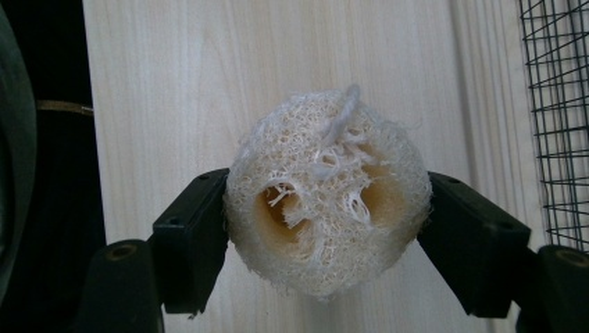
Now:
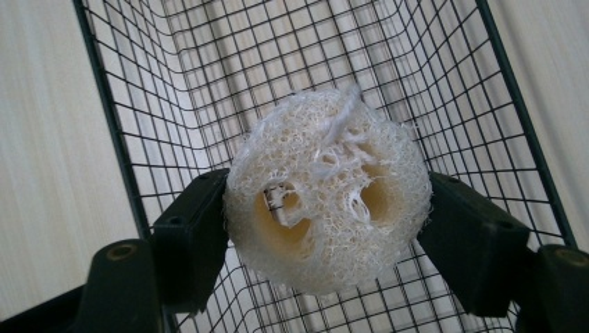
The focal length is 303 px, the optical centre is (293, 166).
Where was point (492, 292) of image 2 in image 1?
on the gripper
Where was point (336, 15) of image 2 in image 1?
out of view
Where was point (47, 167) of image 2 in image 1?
[324, 47]
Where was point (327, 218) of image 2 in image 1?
moved
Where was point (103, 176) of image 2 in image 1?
[393, 73]
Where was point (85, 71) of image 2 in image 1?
out of view
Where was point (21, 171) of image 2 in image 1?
[290, 45]
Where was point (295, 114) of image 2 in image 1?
moved
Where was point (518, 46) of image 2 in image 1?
out of view
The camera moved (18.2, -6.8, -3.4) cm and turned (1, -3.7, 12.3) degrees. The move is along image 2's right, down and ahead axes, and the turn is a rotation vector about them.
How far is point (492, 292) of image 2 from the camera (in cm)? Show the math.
Same point in image 1: it moves with the camera, so can't triangulate
Estimated depth ≈ 6.7 cm
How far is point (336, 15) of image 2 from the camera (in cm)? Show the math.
Same point in image 1: out of view, so can't triangulate
Estimated depth ≈ 19.0 cm
